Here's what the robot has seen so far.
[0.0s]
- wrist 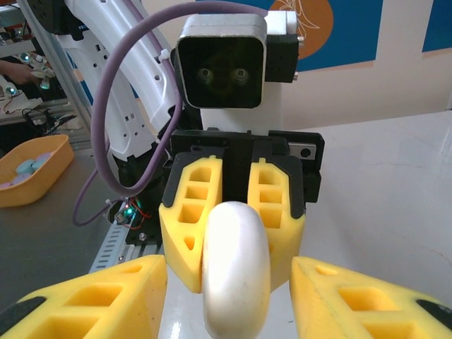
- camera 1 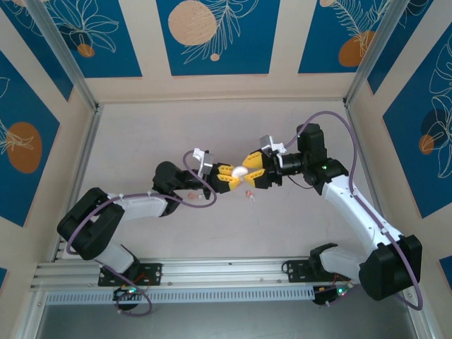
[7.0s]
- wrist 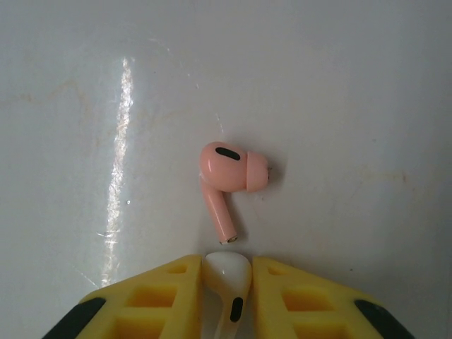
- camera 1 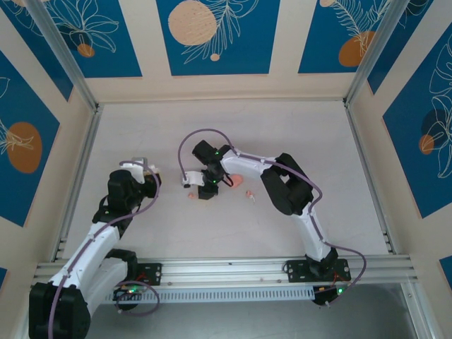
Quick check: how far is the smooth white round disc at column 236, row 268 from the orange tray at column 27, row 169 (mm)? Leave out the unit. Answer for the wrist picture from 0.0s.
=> 848
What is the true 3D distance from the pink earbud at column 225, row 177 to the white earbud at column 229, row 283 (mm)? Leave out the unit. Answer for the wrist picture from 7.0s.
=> 31
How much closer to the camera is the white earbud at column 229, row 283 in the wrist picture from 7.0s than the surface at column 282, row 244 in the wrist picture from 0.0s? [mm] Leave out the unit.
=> 30
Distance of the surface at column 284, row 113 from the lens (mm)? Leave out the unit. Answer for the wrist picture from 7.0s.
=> 90
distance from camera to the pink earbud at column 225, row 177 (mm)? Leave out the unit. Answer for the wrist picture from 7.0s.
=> 83
